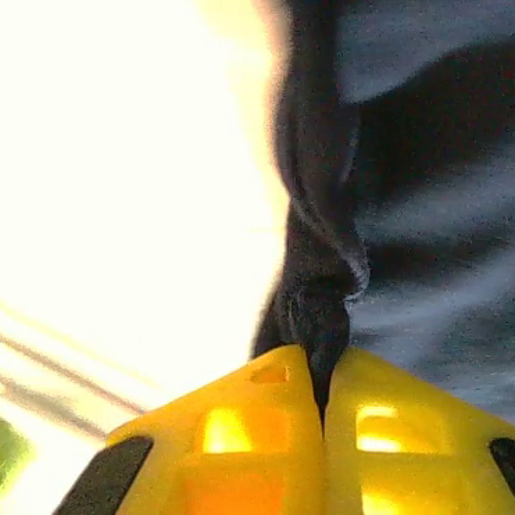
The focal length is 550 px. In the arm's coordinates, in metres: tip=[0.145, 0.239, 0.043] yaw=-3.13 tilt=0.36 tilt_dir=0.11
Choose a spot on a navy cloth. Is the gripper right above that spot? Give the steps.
Navy cloth: pixel (317, 307)
Spot straight below the gripper: (350, 317)
Error right in the picture: about -0.007 m
Error up in the picture: about 0.000 m
Picture right, in the arm's axes = (cos(yaw), sin(yaw)) = (cos(-3.13), sin(-3.13)) = (-1.000, -0.012)
Picture up, in the arm's axes = (-sin(yaw), cos(yaw)) = (0.012, -1.000)
Move = error right * picture right + error up * picture up = -0.007 * (-1.000, -0.012) + 0.000 * (0.012, -1.000) = (0.007, 0.000) m
Goal = tip + move = (0.145, 0.239) + (0.007, 0.000) = (0.152, 0.239) m
Distance to move = sqrt(0.007^2 + 0.000^2) = 0.007 m
Lined up (within 0.02 m)? 0.007 < 0.02, so yes
